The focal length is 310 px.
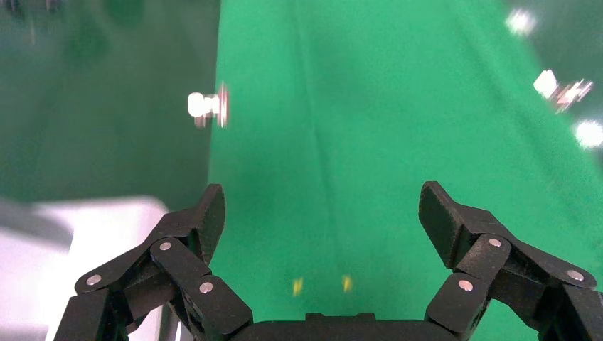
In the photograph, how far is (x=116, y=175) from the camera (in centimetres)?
50.3

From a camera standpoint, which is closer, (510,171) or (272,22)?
(510,171)

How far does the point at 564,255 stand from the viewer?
0.394m

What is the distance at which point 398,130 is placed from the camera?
0.493 metres

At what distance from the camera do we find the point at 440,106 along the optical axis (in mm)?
511

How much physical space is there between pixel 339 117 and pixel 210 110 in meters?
0.225

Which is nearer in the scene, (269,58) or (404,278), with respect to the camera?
(404,278)

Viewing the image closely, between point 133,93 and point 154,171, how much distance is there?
185mm

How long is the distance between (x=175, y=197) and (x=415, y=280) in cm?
36.3

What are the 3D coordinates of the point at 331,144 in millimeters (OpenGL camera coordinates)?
(44, 46, -489)

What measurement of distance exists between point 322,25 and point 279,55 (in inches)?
4.63

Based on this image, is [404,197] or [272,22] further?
[272,22]

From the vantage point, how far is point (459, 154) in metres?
0.467

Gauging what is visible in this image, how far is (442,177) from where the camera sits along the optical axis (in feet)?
1.486

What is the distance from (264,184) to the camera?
1.539 feet

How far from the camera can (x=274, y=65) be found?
56.6 cm

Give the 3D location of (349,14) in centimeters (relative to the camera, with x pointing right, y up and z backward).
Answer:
(9.3, 32.3, -62.5)

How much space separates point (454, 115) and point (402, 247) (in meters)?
0.240

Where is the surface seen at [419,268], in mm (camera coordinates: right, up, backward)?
(149, -123, -399)

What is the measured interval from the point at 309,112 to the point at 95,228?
0.377 metres

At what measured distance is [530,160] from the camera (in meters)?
0.455
